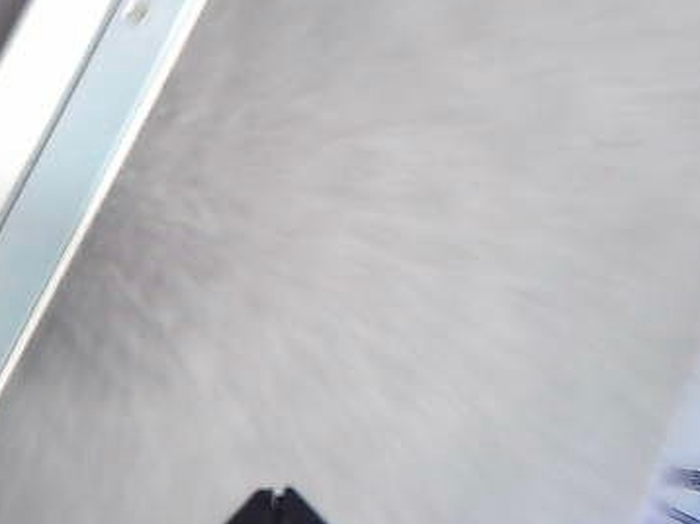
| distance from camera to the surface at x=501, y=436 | 0.302 m |
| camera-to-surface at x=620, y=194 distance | 0.322 m |
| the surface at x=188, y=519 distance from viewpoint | 0.275 m |
